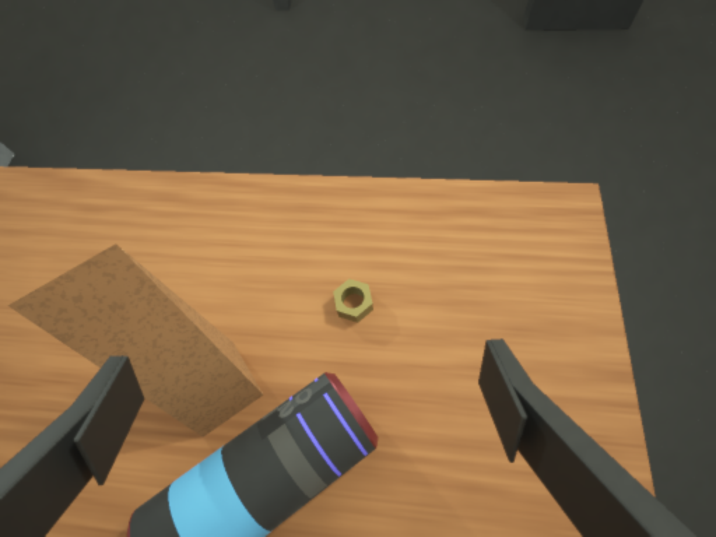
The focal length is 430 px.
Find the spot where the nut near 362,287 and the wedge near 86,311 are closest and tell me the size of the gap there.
0.072 meters.

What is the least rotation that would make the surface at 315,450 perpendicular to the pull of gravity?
23 degrees.

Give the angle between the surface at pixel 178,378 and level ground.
73 degrees.

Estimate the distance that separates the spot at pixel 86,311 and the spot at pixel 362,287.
0.170 meters.

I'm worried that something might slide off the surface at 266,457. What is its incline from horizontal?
4 degrees.

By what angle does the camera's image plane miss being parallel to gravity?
64 degrees.

